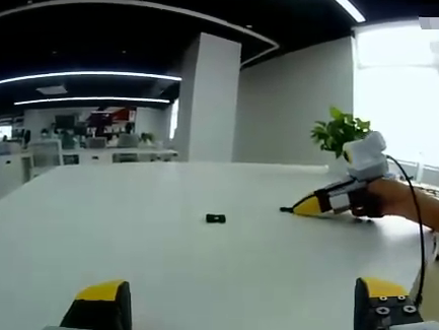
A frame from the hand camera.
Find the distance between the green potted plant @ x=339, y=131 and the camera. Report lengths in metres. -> 0.990
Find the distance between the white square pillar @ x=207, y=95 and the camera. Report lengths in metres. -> 3.243
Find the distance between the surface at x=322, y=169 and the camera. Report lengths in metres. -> 1.370
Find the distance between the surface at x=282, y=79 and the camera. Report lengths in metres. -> 3.469
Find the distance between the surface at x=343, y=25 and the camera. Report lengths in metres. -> 2.234
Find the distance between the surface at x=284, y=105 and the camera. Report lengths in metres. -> 3.416
